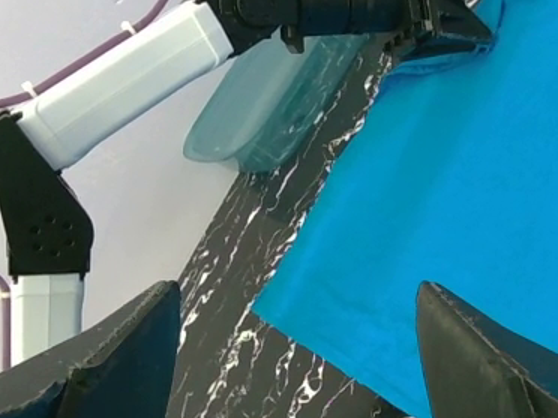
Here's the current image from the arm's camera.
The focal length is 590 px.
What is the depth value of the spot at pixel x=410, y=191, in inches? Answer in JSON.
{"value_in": 22.5}

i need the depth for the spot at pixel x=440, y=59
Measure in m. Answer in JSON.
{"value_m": 0.640}

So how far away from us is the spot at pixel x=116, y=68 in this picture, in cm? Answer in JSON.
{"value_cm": 46.9}

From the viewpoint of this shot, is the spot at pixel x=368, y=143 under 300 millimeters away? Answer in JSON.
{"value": false}

